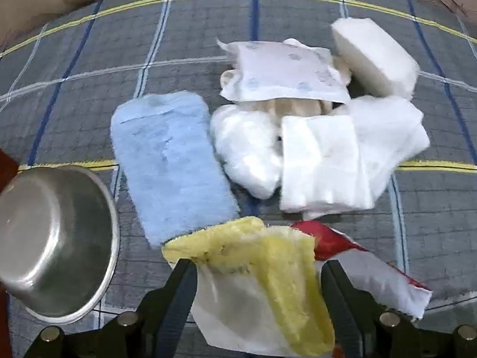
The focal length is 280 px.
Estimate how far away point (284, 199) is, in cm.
15.8
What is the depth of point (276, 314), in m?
0.11
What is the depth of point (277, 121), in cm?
16.7
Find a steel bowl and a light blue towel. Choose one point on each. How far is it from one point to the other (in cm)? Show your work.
Steel bowl: pixel (53, 225), depth ≈ 13.5 cm
Light blue towel: pixel (178, 186), depth ≈ 15.4 cm
Difference in the image plane ≈ 8.3 cm
Depth difference = 15.4 − 13.5 = 1.9 cm
Distance = √(difference in the image plane² + depth difference²) = √(8.3² + 1.9²) = 8.5 cm
